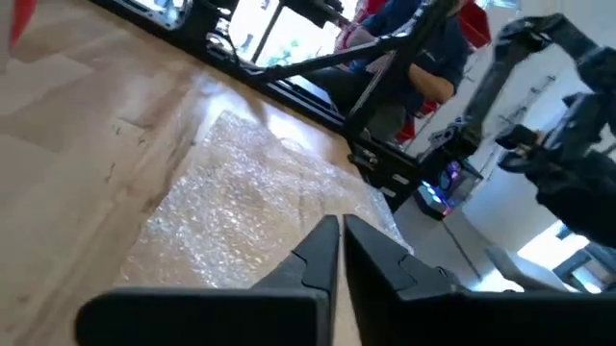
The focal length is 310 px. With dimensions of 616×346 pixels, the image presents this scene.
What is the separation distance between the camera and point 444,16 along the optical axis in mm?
577

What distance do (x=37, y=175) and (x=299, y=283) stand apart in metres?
0.257

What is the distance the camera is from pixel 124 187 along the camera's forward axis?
259 millimetres

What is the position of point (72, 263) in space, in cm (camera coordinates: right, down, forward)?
(-14.7, 5.4, 19.1)

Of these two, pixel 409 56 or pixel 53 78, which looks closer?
pixel 53 78

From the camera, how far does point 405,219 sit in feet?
8.267

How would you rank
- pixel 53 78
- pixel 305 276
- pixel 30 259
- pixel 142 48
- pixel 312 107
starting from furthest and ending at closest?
pixel 312 107, pixel 142 48, pixel 53 78, pixel 30 259, pixel 305 276

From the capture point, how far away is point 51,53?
352 mm

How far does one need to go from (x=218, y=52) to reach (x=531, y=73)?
3.485 metres

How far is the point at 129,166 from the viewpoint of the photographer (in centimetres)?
28.0

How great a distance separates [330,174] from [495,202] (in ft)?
10.615

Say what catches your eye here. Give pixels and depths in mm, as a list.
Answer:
- bubble wrap (261, 203): 346 mm

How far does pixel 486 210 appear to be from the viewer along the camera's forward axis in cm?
318.5

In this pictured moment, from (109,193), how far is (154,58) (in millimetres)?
334

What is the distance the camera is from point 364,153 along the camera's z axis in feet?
2.320

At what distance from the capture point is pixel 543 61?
2991 millimetres

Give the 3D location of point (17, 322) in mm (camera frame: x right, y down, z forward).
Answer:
(-147, 73, 156)

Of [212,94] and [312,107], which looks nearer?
[212,94]
